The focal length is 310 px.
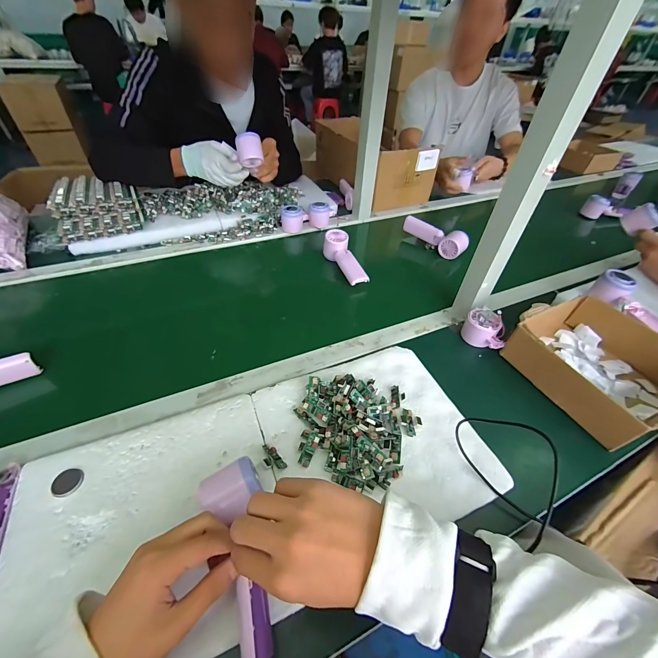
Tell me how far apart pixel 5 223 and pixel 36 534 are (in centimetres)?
65.4

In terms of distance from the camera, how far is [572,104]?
1.179 feet

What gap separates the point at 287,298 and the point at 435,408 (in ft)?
1.973

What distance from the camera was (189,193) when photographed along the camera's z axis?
2.634 feet

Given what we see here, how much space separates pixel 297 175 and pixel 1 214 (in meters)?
0.734

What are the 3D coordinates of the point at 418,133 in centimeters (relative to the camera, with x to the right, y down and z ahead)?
(33.8, -73.8, 116.4)

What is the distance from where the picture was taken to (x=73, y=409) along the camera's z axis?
1.669 feet

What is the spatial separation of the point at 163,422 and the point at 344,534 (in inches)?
12.23

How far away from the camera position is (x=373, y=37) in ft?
1.999

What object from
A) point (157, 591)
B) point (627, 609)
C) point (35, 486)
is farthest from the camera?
point (35, 486)

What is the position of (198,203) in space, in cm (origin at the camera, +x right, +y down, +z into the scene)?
(-33.8, -32.6, 79.6)

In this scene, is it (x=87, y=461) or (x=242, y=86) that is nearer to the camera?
(x=87, y=461)

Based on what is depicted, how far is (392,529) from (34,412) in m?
0.543

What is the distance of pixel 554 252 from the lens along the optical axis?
1053 millimetres

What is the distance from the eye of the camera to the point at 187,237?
0.755m

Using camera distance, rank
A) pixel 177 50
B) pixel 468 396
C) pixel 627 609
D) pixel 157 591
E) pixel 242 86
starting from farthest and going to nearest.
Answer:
pixel 242 86
pixel 177 50
pixel 468 396
pixel 157 591
pixel 627 609

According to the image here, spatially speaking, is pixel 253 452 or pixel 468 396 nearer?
pixel 253 452

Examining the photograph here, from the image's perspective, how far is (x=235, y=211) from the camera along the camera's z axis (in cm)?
80.2

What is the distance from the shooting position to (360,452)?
0.373 m

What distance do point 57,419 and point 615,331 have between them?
0.974m

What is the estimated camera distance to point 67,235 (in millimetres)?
665

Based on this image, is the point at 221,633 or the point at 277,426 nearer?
the point at 221,633

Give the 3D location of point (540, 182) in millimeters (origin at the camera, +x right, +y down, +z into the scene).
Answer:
(293, -203, 426)
